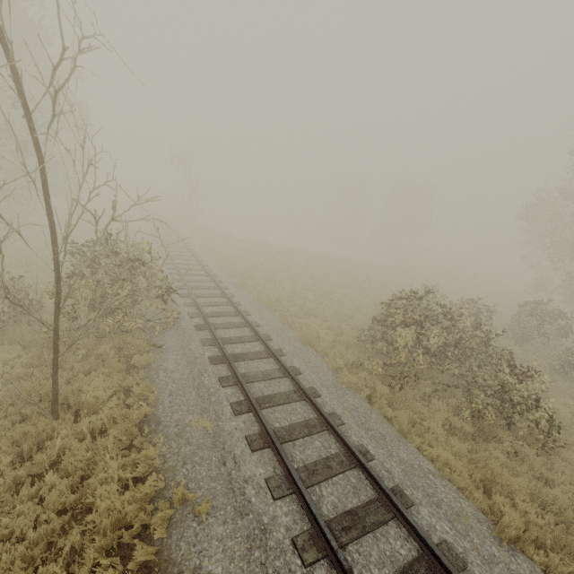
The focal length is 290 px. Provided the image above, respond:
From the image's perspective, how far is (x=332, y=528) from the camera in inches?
186

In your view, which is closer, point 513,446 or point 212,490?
point 212,490

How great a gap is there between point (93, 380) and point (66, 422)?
992mm

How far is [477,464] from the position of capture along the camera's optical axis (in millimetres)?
7223

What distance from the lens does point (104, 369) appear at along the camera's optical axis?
7.88 meters

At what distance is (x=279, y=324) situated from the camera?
40.2 ft

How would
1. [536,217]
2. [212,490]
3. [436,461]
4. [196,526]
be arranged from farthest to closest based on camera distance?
[536,217] > [436,461] > [212,490] > [196,526]

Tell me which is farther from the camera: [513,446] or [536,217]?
[536,217]

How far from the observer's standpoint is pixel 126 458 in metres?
5.57

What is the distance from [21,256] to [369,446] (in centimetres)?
1746

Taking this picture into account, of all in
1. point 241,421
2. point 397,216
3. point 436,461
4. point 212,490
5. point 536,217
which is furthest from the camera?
point 397,216

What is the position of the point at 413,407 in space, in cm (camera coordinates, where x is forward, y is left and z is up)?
(879, -386, -369)

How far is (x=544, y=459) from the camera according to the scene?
25.2ft

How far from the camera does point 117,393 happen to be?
715 centimetres

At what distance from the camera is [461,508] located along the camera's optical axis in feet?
18.8

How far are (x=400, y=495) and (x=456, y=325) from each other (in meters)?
5.46

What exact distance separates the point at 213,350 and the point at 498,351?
933 cm

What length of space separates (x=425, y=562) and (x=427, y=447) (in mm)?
3158

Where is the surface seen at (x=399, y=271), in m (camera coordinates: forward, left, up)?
(31.31, -12.28, 1.71)

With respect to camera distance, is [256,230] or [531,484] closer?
[531,484]

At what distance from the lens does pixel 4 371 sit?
706 centimetres
